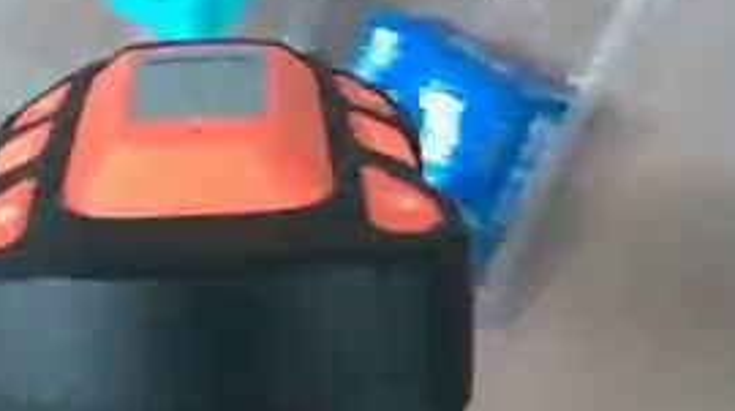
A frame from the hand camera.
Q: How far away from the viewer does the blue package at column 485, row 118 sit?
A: about 34.6 centimetres
